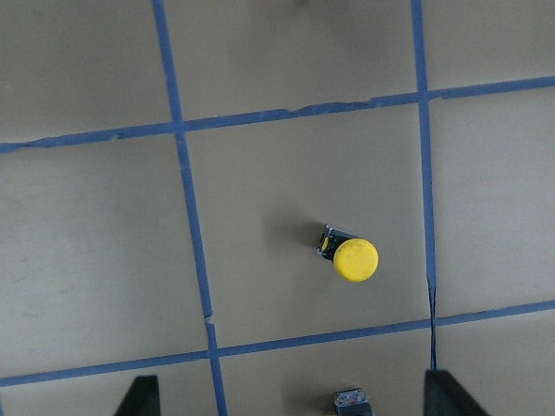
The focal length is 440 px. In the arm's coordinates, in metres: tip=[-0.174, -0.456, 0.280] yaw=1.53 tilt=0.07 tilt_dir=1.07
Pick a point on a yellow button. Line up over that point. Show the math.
Yellow button: at (355, 257)
Spot straight below the gripper: (252, 246)
Offset right in the picture ≈ 0.083 m
Offset up in the picture ≈ 0.001 m
Picture right, in the arm's axes = (cos(yaw), sin(yaw)) = (cos(1.53), sin(1.53)) = (0.041, 0.999)
Picture up, in the arm's axes = (-sin(yaw), cos(yaw)) = (-0.999, 0.041)
Move = offset right × picture right + offset up × picture up = 0.083 × (0.041, 0.999) + 0.001 × (-0.999, 0.041) = (0.002, 0.083) m
New position = tip + move = (-0.174, -0.456) + (0.002, 0.083) = (-0.172, -0.373) m
Distance to move = √(0.002² + 0.083²) = 0.083 m
Already lined up (within 0.02 m)? 0.083 ≥ 0.02, so no
